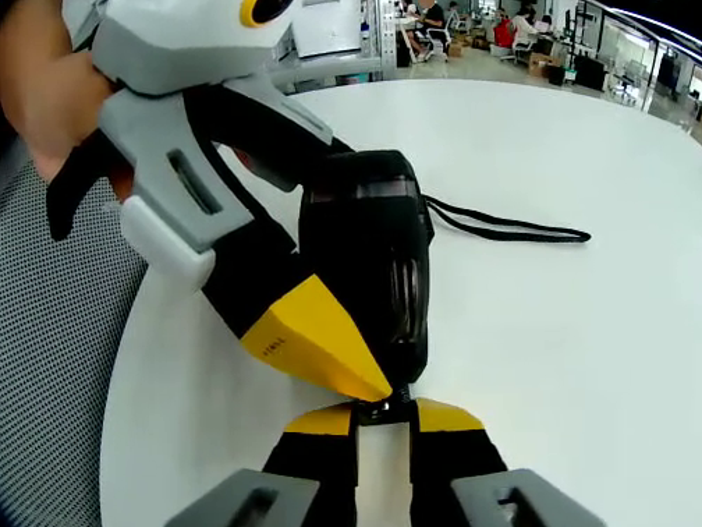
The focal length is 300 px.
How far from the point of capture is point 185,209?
0.237 feet

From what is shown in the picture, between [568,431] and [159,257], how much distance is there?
0.178 metres

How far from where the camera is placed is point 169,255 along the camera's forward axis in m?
0.070

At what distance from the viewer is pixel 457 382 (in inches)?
4.91

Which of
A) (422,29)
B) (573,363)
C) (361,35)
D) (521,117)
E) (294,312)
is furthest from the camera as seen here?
(422,29)

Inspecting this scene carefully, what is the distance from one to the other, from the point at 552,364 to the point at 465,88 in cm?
45.7

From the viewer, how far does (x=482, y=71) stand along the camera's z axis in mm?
2817

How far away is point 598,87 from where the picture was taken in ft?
8.510

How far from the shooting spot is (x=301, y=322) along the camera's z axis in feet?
0.260

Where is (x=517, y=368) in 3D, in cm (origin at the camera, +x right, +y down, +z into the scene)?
(8.1, 5.3, 12.2)

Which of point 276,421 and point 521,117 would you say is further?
point 521,117

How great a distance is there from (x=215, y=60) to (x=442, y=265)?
6.27 inches

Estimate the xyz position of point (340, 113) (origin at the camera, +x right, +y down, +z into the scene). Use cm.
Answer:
(-1.8, -20.0, 35.9)

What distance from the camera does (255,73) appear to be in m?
0.126

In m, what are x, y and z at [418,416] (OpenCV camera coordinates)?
(0.022, 0.052, 0.089)

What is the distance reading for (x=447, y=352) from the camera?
0.136 meters

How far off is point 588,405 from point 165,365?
0.242 metres

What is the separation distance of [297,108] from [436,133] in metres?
0.198

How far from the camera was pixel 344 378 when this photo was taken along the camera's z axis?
86mm

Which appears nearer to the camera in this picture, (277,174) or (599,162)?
(277,174)

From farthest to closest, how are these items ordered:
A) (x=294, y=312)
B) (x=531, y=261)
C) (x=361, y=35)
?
(x=361, y=35), (x=531, y=261), (x=294, y=312)

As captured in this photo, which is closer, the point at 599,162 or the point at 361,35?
the point at 599,162

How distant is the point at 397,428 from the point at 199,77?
0.547 feet
